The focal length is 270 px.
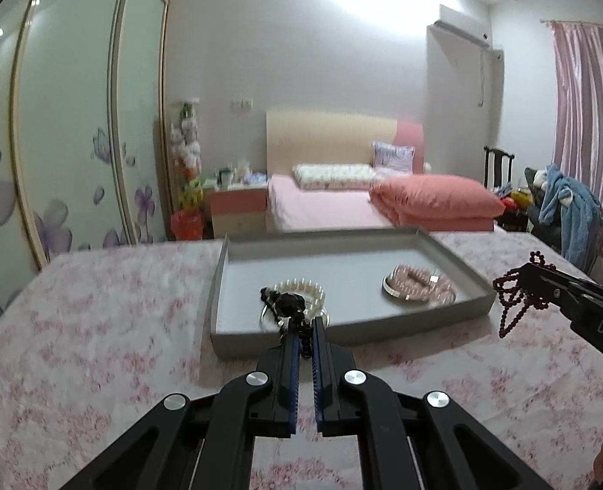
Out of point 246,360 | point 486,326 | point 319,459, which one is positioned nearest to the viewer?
point 319,459

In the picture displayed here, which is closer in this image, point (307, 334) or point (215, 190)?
point (307, 334)

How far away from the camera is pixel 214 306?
0.250 metres

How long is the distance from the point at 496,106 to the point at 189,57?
3.317 m

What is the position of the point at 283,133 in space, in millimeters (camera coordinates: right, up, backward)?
(-149, 932, -2097)

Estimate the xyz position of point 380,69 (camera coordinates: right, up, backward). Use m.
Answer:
(0.722, 1.653, -2.022)

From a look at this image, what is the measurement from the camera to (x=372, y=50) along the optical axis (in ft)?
6.341

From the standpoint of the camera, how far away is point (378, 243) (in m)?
0.429

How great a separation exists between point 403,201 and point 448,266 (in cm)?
101.0

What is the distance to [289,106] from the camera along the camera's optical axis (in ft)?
6.785

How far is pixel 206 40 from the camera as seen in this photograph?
167.1cm

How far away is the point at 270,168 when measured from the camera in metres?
2.184

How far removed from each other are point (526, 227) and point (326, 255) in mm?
2535

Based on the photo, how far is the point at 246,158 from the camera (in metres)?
2.191

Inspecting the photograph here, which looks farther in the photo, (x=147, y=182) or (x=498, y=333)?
(x=147, y=182)

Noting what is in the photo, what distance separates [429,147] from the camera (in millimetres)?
2412

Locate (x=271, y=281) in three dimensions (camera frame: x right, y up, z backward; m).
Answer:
(-0.039, -0.047, -0.344)

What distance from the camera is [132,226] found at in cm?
138.3

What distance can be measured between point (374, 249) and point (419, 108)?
2.504m

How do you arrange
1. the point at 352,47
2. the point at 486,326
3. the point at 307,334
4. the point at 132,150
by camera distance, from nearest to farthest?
the point at 307,334 → the point at 486,326 → the point at 132,150 → the point at 352,47

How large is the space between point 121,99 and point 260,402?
1.761 meters

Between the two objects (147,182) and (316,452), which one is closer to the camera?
(316,452)

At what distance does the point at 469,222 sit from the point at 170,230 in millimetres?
2217
